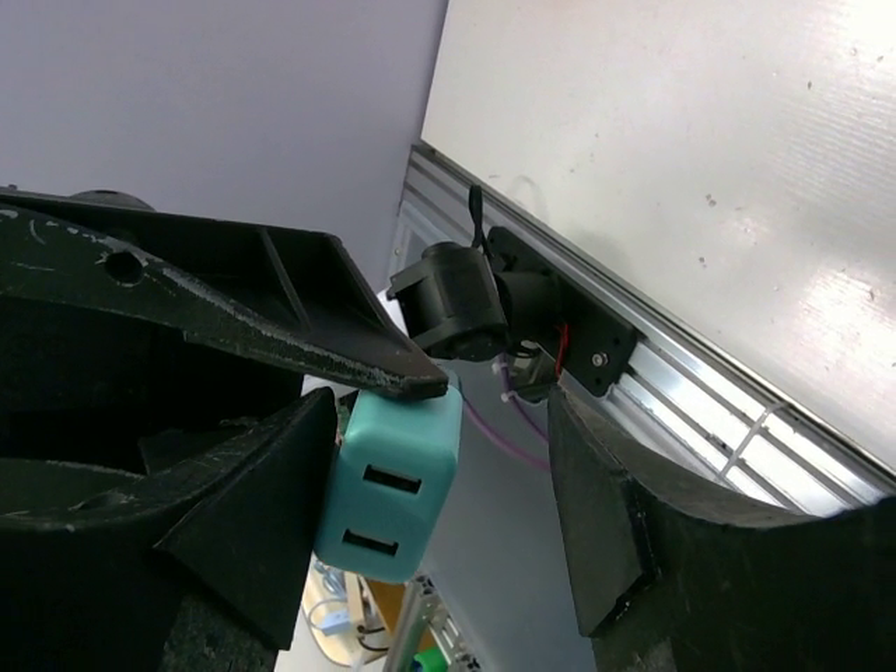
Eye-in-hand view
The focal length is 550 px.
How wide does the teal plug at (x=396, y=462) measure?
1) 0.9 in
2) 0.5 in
1
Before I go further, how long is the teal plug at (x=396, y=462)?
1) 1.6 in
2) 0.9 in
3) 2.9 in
1
